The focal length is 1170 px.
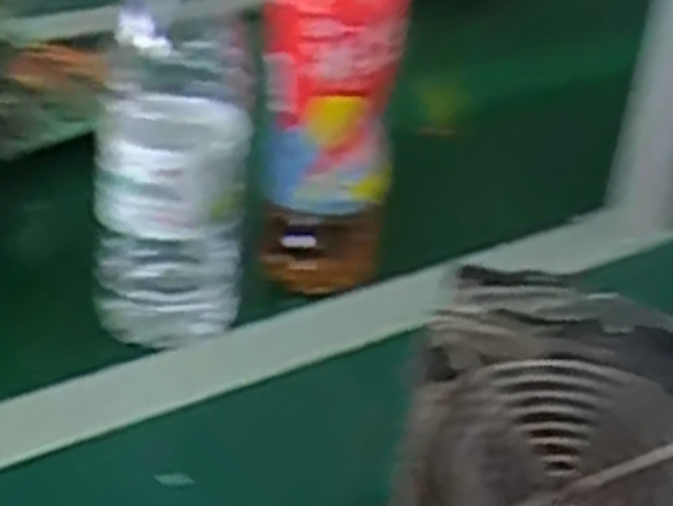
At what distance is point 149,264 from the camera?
584mm

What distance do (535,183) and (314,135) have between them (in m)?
0.76

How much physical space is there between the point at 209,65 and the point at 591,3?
0.50 metres

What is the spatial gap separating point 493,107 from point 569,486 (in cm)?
88.1

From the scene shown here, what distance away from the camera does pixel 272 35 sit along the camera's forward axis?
0.57 metres

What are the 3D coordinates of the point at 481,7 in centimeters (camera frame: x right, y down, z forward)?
(14.3, -24.3, 115.9)

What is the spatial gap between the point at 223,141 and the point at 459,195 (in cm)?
91.6

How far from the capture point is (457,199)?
1.47m

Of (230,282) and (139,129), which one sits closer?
(139,129)

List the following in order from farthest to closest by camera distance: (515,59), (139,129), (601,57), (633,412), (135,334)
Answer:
1. (515,59)
2. (601,57)
3. (135,334)
4. (139,129)
5. (633,412)

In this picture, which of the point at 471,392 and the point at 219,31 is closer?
the point at 471,392

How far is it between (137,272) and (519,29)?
639mm

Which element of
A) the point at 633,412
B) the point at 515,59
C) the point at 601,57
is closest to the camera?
the point at 633,412

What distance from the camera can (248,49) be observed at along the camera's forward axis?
57.7 cm

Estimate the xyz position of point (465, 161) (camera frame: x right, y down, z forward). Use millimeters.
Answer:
(152, -109, 1393)

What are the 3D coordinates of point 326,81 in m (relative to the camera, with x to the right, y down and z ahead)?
(-0.005, -0.084, 0.570)

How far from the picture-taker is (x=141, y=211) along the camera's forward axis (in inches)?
21.76

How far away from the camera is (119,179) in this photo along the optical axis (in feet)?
1.81

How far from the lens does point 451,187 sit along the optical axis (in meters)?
1.45

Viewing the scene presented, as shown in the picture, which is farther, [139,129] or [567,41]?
[567,41]

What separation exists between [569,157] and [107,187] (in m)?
0.75

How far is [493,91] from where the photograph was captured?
123.8cm

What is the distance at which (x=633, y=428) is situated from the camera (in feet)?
1.33
